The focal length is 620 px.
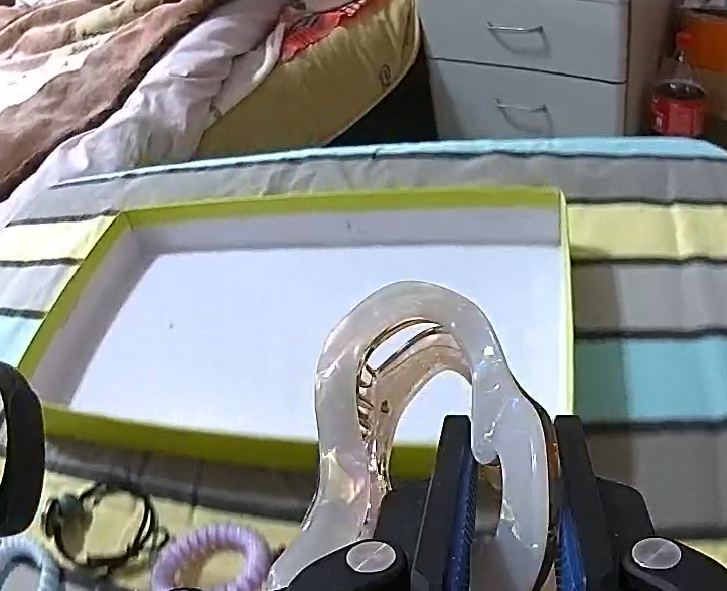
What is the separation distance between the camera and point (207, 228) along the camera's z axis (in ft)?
1.225

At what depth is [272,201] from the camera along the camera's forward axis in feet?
1.153

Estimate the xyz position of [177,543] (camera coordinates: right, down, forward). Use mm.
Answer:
(-81, 100, 234)

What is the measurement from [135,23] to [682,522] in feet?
3.762

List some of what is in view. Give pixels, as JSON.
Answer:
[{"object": "black cord pendant", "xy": [103, 516]}, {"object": "pale blue coil tie", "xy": [22, 587]}, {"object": "purple coil tie", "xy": [207, 544]}]

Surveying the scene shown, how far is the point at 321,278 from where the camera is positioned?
33.8 cm

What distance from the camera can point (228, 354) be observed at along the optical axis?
1.022 ft

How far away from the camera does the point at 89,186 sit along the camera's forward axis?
1.619ft

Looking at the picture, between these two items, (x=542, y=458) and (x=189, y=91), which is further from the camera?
(x=189, y=91)

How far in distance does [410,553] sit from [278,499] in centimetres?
17.8

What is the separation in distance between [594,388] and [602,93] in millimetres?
830

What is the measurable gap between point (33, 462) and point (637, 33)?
101.9 centimetres

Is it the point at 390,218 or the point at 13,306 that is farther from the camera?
the point at 13,306

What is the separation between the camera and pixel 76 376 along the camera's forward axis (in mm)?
325

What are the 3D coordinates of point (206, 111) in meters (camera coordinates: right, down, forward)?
(-0.225, -0.249, 0.817)

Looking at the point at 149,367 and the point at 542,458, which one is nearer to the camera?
the point at 542,458

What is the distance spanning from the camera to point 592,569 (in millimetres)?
71

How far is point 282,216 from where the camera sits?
35.5 cm
